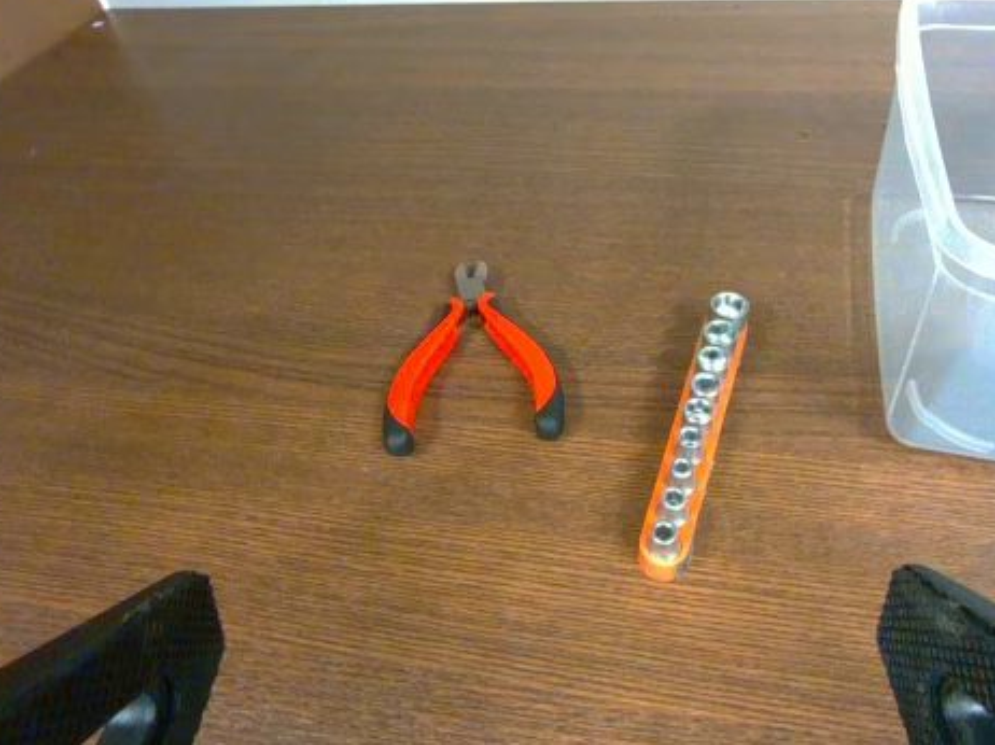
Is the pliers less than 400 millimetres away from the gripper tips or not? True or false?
true

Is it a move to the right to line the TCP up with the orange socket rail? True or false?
true

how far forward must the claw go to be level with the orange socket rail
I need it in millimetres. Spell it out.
one hundred seven millimetres

